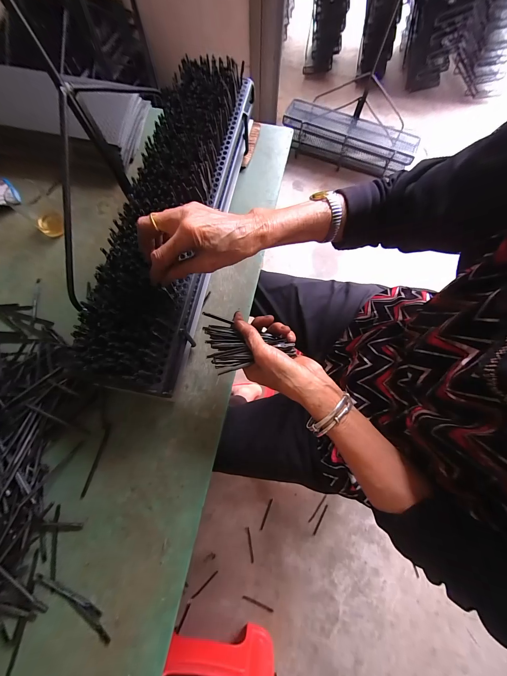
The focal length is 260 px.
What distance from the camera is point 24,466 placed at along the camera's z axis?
38.0 cm

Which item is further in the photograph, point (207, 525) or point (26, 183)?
point (207, 525)

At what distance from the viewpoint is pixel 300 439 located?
442 millimetres

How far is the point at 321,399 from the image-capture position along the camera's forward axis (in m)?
0.283

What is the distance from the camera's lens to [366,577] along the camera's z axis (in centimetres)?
85.9

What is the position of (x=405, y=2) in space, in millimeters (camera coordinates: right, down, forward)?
(814, -1792, 1369)

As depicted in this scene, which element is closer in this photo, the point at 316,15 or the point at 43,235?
the point at 43,235

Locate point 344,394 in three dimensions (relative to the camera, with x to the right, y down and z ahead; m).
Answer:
(0.105, 0.065, 0.295)

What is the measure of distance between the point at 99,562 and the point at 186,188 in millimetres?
552

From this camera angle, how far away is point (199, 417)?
0.411 m

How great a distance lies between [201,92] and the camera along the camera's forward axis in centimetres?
43.2

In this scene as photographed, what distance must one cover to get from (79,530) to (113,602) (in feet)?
0.341

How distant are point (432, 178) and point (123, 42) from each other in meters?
1.314

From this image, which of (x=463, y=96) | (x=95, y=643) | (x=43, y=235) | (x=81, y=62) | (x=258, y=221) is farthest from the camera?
(x=463, y=96)

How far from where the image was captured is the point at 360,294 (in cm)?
51.0

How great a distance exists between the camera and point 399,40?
1.560 m

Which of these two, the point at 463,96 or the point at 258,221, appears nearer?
the point at 258,221

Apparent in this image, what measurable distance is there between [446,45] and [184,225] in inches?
83.37

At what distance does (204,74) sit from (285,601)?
1.381m

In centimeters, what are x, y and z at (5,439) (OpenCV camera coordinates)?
(-38.1, 15.7, 39.3)

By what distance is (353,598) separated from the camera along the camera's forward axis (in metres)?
0.829

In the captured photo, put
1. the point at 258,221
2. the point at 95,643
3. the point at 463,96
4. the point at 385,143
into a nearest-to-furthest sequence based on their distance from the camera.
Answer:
the point at 258,221
the point at 95,643
the point at 385,143
the point at 463,96

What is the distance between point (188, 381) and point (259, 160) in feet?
1.610
